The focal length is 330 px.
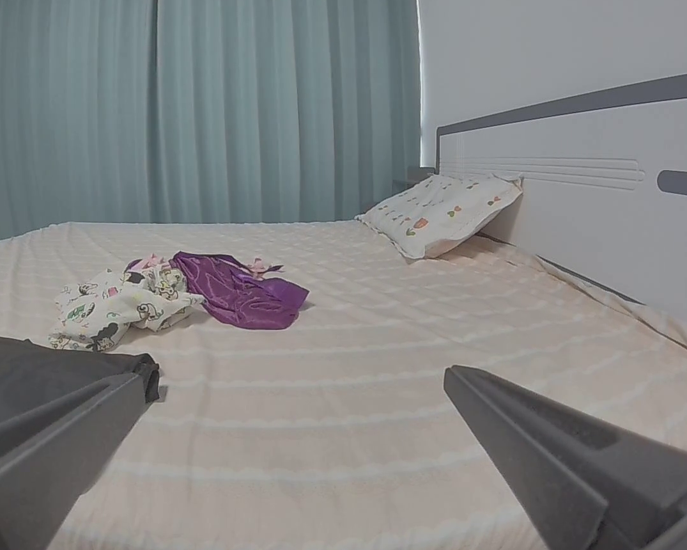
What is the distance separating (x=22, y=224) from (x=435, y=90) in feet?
9.217

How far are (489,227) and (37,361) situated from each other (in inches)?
49.42

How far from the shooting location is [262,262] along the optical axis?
34.80 inches

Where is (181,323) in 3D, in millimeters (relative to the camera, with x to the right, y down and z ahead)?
(-294, 98, 572)

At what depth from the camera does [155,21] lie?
139.4 cm

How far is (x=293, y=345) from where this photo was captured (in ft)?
1.771

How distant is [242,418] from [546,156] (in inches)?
37.41

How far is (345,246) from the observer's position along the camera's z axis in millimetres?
1128

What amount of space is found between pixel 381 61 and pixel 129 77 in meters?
1.514

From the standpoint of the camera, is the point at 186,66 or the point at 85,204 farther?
the point at 85,204

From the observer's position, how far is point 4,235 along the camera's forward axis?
1.631m

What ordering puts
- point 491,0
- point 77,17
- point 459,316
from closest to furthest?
point 459,316 → point 491,0 → point 77,17

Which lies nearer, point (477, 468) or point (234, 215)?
point (477, 468)

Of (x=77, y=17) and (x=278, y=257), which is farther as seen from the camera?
(x=77, y=17)

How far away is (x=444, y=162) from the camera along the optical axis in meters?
1.463

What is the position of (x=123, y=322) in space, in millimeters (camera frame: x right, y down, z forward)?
(-354, 90, 472)

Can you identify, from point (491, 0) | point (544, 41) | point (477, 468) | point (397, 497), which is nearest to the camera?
point (397, 497)

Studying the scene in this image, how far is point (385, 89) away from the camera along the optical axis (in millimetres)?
1715

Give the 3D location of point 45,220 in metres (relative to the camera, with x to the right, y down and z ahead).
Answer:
(-1.977, -0.282, 1.652)

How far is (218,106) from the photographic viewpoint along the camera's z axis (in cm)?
161.4

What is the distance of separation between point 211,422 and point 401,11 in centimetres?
214.4

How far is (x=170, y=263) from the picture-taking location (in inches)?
28.03

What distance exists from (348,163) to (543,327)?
1504 millimetres
